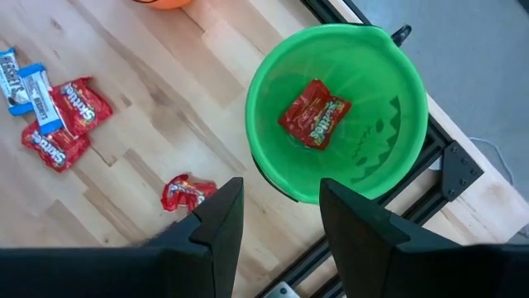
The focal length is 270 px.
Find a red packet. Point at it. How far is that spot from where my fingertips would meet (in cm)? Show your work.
Where the fingertips would meet: pixel (289, 192), depth ≈ 10.9 cm
Red packet: pixel (314, 112), depth ≈ 36.0 cm
Ahead = object depth - fingertip depth = 36.0 - 10.9 = 25.1 cm
Right of the fingertips ≈ 5.8 cm
Down from the fingertips ≈ -6.5 cm
Distance = √(ahead² + right² + down²) = √(25.1² + 5.8² + (-6.5)²) = 26.6 cm
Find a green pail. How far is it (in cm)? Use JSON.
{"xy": [388, 133], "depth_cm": 28.8}
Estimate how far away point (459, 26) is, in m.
1.192
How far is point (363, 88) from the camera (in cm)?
31.6
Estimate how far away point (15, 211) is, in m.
0.387
